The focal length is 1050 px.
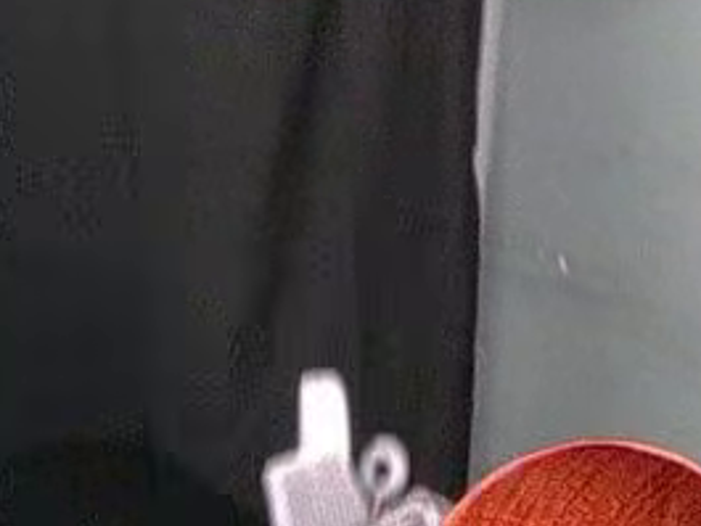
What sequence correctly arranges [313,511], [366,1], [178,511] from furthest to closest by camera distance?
1. [366,1]
2. [178,511]
3. [313,511]

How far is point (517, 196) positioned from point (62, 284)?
15.92 inches

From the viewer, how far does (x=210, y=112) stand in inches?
35.54

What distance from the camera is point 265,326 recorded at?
0.98m

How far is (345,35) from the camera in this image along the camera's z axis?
927 mm

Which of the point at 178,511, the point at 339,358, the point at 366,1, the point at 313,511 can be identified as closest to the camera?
the point at 313,511

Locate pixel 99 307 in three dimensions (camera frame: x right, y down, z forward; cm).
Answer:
(-20.5, 3.6, 91.3)

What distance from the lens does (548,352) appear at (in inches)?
38.45

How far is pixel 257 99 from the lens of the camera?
91.6 cm

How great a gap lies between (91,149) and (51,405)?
0.717 feet

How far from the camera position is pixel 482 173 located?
3.251 feet

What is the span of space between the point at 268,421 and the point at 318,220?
19.8 centimetres

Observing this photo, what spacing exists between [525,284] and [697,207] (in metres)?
0.20

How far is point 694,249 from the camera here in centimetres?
84.3

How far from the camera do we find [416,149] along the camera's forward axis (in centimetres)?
96.2

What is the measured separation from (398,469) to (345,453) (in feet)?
0.07

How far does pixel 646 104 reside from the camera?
85.7cm

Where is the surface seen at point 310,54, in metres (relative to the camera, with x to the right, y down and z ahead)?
(-0.033, -0.184, 0.923)

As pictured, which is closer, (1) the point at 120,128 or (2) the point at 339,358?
(1) the point at 120,128

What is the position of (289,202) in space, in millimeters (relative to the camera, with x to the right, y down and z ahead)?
(-52, -55, 956)

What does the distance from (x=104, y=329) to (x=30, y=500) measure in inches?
5.85

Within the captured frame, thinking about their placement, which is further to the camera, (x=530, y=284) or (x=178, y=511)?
(x=530, y=284)
